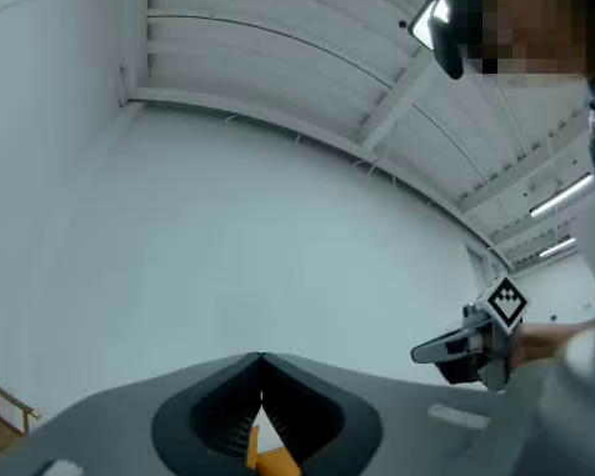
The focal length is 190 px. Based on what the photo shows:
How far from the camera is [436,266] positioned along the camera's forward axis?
1.669 metres

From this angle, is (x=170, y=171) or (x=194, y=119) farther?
(x=194, y=119)

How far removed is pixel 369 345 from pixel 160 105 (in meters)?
2.337

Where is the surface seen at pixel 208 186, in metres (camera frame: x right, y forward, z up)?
(-0.506, 1.010, 0.311)

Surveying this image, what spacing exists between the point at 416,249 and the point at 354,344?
45.00 inches

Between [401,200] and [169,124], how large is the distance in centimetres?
221.7

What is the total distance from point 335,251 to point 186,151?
1.158 metres

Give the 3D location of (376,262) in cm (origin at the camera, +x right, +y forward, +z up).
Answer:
(56.1, 129.8, -16.5)

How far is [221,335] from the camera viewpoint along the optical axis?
0.675 meters

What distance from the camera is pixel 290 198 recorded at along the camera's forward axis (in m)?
1.235

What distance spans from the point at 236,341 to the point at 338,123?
185.6 cm

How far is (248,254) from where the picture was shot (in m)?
0.914

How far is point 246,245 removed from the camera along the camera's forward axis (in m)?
0.936

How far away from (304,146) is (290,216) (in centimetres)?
83.4

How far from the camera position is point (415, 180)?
194.7cm

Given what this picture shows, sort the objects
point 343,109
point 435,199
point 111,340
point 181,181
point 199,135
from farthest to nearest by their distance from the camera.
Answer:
point 435,199
point 343,109
point 199,135
point 181,181
point 111,340

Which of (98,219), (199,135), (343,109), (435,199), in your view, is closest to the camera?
(98,219)

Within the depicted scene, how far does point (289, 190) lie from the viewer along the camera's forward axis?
126.5cm

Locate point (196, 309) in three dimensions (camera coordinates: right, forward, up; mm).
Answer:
(-421, 682, -296)

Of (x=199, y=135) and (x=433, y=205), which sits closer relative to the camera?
(x=199, y=135)

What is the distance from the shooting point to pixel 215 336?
66.1 centimetres

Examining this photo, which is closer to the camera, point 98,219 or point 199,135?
point 98,219

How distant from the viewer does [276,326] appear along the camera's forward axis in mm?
797
